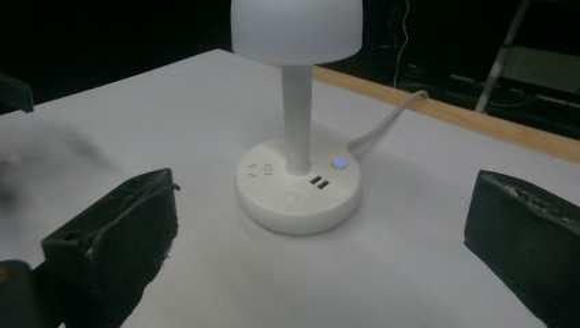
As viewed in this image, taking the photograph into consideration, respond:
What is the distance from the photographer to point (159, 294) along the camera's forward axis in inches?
8.37

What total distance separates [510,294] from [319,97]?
331 mm

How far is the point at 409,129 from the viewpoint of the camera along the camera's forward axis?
0.378 m

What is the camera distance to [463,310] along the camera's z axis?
0.200 meters

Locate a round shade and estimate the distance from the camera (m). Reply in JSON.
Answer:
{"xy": [294, 32], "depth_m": 0.167}

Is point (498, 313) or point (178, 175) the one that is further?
point (178, 175)

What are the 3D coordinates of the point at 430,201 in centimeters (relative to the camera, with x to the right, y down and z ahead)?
(13.4, 3.5, 28.0)

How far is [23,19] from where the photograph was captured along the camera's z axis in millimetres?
557

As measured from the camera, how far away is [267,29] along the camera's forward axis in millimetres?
169

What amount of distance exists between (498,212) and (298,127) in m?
0.174

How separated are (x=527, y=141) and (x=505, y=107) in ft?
5.174

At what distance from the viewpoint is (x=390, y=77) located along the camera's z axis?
187.1 centimetres

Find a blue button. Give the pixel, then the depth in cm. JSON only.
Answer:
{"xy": [337, 163], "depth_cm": 27.6}

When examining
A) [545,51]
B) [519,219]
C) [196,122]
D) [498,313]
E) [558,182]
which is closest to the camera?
[519,219]

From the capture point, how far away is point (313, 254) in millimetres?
237

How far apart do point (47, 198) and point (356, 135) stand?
1.108 feet

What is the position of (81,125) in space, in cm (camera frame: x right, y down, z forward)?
(-27.9, -5.4, 39.6)

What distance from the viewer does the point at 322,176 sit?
265 mm

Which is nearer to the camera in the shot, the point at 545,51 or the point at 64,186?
the point at 64,186
